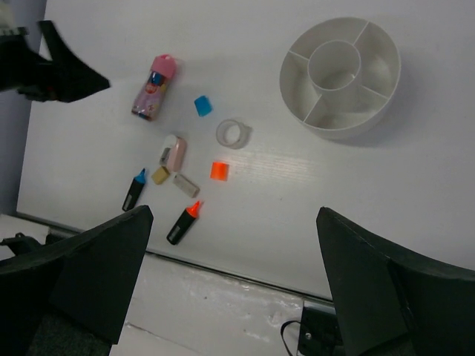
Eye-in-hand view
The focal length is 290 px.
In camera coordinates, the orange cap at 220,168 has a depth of 52.0 cm.
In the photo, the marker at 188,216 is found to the left of the gripper.
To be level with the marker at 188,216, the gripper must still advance 20.4 cm.
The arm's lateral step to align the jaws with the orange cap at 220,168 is 3.9 cm left.
